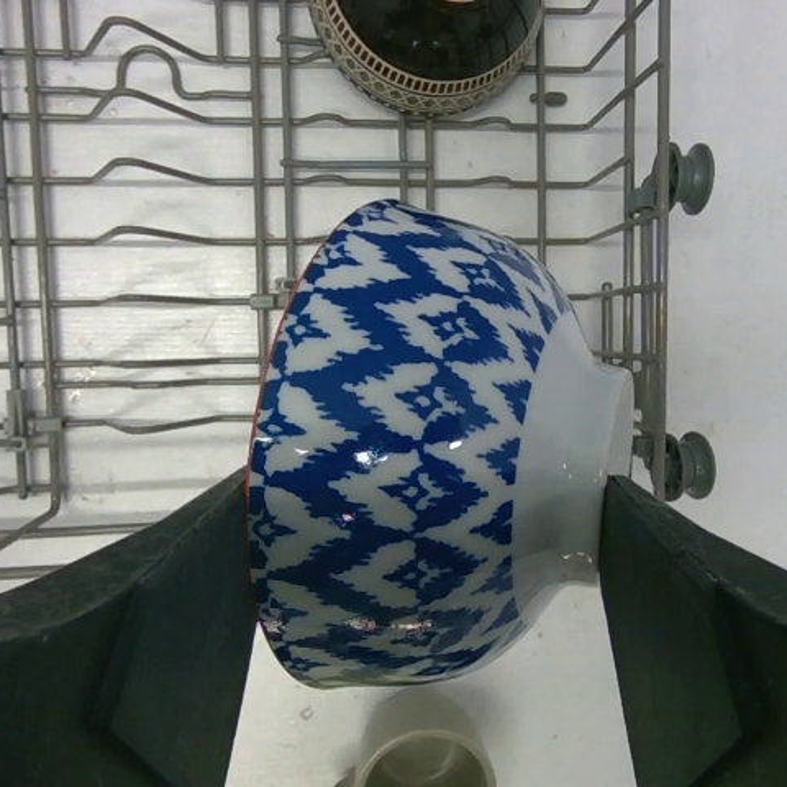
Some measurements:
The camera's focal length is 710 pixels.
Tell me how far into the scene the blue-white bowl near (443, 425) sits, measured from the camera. 11.4 cm.
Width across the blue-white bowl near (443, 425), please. 6.5 cm.
